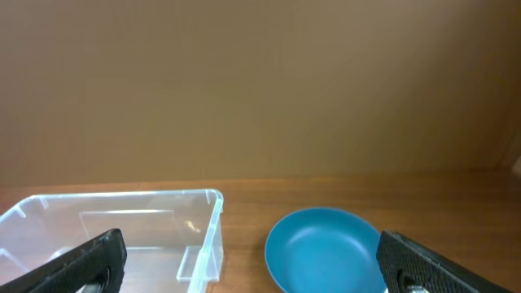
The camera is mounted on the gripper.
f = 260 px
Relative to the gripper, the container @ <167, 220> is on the left.
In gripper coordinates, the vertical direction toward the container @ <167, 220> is down.
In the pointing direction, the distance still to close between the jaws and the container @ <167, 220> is 317 millimetres.
